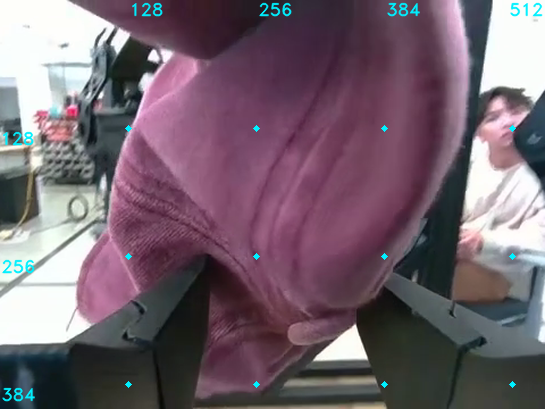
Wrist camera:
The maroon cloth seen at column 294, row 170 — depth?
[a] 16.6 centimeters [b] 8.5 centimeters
b
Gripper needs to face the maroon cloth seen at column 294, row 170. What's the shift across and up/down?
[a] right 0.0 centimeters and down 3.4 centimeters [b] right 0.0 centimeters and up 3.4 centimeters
b
